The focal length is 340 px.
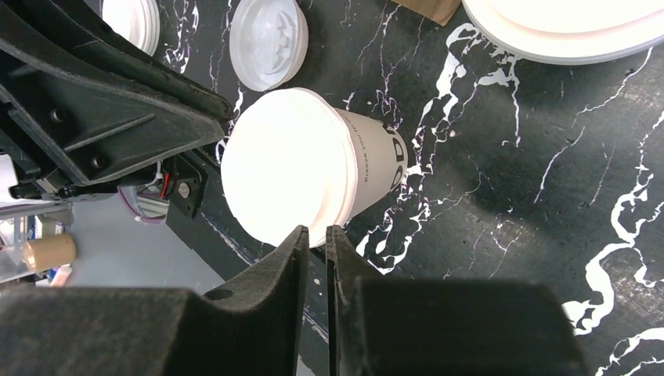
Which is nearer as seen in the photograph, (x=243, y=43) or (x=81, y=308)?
(x=81, y=308)

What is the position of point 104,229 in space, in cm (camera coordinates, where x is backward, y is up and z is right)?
(-60.1, -6.7, -40.8)

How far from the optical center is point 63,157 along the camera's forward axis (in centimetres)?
17.6

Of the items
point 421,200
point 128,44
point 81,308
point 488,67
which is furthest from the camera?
point 421,200

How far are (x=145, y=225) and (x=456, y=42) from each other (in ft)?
1.610

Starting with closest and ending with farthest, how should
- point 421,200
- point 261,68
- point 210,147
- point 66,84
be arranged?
point 66,84
point 421,200
point 261,68
point 210,147

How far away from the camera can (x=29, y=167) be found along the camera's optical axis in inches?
6.96

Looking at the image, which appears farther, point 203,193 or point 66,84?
point 203,193

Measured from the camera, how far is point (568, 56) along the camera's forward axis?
4.55 inches

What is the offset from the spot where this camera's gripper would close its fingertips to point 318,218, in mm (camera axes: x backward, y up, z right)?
(-21, 4, 1)

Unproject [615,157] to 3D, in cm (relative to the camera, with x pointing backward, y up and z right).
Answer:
(-19.7, 2.0, 16.6)

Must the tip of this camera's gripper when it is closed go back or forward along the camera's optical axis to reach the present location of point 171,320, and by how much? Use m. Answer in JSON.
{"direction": "back", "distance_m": 0.115}

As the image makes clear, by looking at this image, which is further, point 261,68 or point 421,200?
point 261,68

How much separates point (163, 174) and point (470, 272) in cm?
38.6

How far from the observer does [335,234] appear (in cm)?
13.1

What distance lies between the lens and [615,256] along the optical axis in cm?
20.4

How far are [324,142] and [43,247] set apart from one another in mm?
756

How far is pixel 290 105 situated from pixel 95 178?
0.380ft

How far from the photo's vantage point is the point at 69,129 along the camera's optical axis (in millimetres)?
174

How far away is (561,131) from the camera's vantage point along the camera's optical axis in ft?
0.689

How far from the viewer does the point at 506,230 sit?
0.236 metres

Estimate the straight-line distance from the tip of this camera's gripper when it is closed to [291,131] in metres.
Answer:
0.054

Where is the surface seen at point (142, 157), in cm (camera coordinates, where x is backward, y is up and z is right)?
(-18.8, 1.9, -10.6)

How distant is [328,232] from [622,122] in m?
0.185

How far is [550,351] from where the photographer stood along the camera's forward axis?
0.029 m

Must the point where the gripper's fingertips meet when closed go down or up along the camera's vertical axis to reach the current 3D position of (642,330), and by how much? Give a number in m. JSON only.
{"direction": "down", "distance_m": 0.066}

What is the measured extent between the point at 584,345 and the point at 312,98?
0.529 ft
